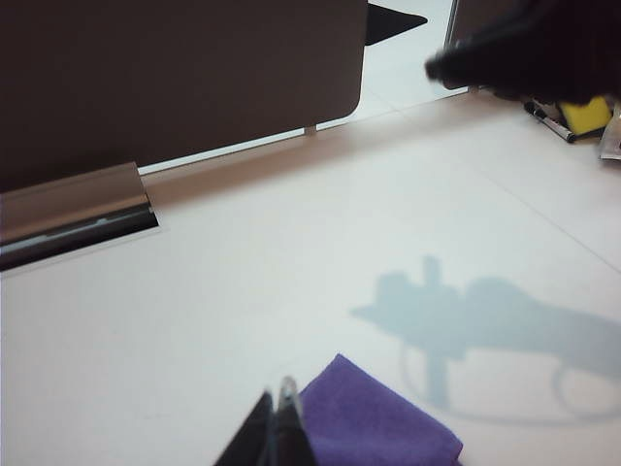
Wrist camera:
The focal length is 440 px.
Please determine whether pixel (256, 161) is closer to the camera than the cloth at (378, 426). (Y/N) N
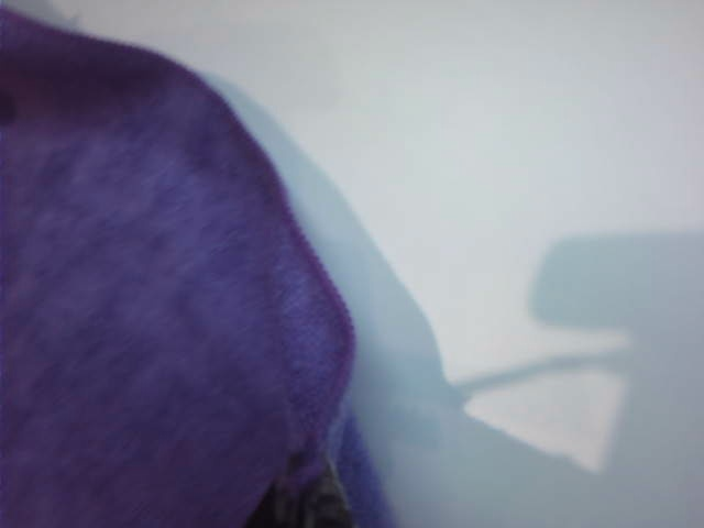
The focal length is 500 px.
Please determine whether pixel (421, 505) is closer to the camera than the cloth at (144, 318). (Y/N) Y
